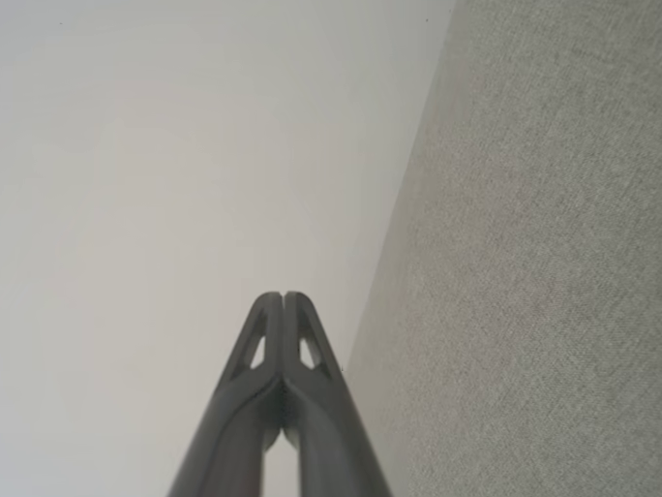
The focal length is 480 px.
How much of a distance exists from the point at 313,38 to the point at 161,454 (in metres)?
0.733

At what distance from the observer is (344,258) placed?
28.29 inches

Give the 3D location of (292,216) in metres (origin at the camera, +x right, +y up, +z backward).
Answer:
(-0.056, 0.047, -0.676)

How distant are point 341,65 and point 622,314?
50.3 centimetres

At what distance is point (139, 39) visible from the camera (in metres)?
0.540

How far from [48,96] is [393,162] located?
44.4 centimetres

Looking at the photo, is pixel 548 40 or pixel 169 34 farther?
pixel 169 34

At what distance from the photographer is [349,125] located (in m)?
0.631

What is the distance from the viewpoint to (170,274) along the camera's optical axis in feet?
2.245

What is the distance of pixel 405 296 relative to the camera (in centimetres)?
32.9

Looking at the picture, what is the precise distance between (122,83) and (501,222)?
502mm

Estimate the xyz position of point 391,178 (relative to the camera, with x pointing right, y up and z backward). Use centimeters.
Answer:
(8.1, 9.7, -67.2)

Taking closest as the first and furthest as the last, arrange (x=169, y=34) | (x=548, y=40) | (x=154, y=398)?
(x=548, y=40), (x=169, y=34), (x=154, y=398)

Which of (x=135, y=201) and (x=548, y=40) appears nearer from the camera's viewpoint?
(x=548, y=40)

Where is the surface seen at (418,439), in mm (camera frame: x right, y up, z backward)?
(51, -113, -288)

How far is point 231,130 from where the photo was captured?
1.992 ft

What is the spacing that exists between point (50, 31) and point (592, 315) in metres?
0.601

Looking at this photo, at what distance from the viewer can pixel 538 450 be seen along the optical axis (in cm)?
19.5

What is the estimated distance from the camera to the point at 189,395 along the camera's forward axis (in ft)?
2.585

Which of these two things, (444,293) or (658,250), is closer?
(658,250)

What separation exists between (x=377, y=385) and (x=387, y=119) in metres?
0.387

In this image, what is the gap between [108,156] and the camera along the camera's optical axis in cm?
59.1

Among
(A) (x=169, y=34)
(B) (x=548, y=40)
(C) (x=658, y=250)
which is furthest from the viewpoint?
(A) (x=169, y=34)
